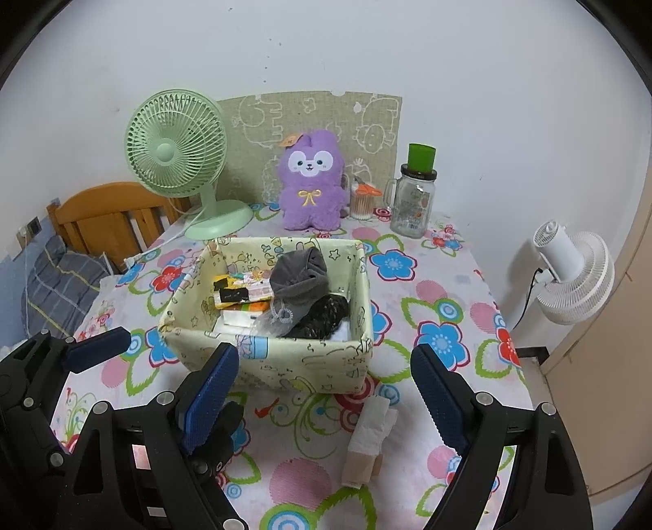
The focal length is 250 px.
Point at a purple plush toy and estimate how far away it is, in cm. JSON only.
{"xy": [311, 183], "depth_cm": 46.6}
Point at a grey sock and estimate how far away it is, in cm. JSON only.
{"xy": [299, 275], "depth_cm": 26.2}
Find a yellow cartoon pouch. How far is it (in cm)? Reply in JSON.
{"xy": [241, 292], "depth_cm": 27.4}
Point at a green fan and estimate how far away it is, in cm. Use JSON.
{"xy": [179, 162], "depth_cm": 34.8}
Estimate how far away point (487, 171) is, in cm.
49.4
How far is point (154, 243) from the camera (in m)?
0.494
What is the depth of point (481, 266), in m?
0.672
